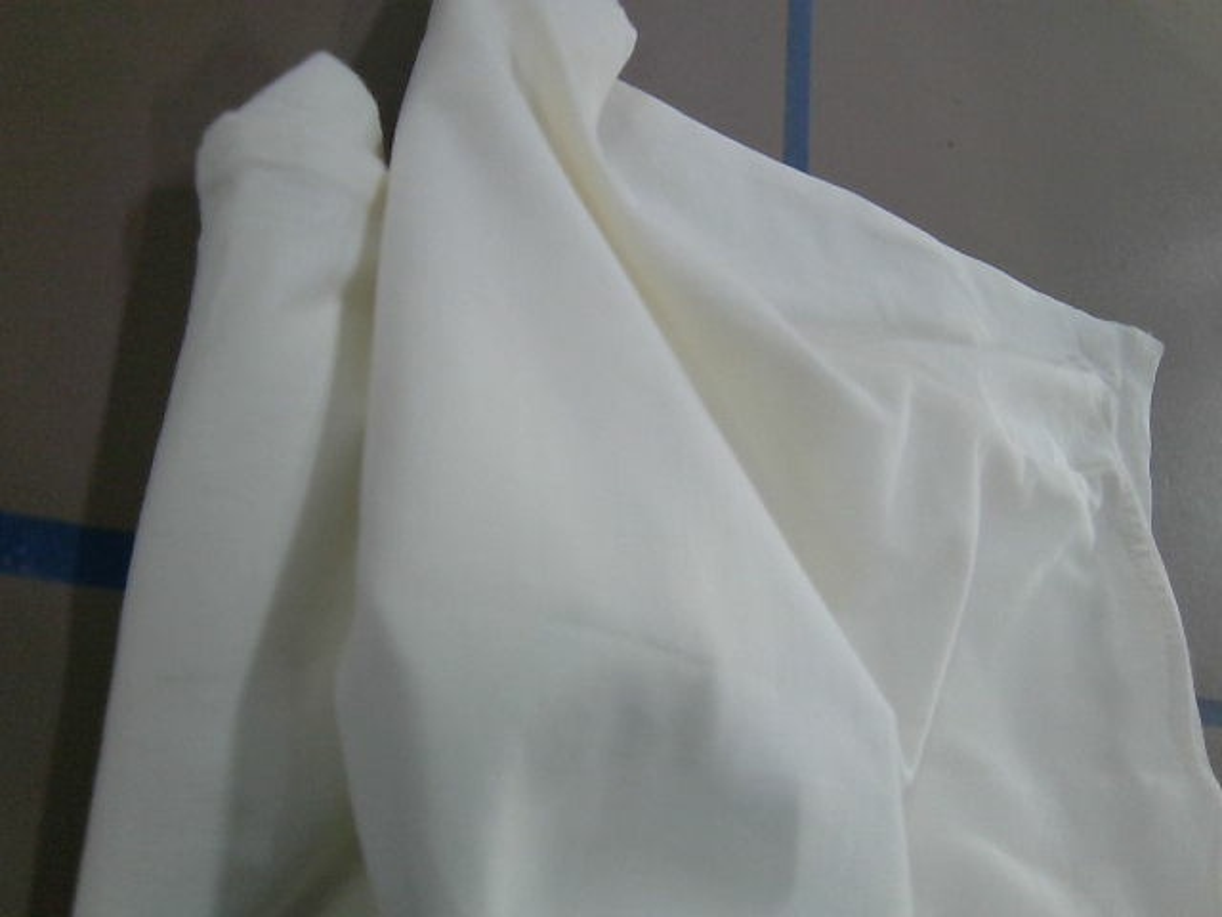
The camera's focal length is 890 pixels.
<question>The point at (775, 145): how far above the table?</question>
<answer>0.0 in</answer>
